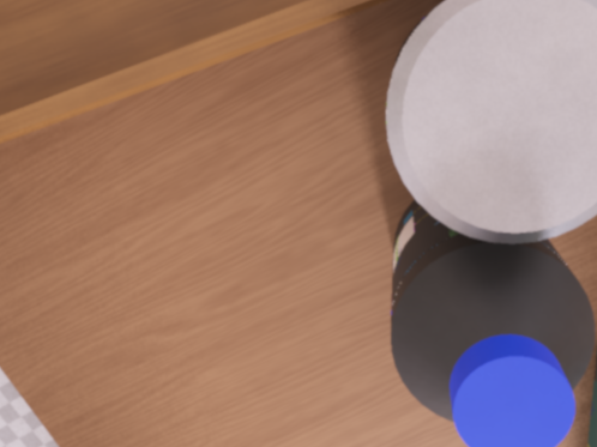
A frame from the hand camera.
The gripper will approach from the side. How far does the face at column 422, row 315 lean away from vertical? About 33 deg
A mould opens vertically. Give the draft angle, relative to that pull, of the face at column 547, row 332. About 33 deg
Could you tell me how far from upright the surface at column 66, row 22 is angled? About 90 deg
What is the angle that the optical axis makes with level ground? About 73 deg
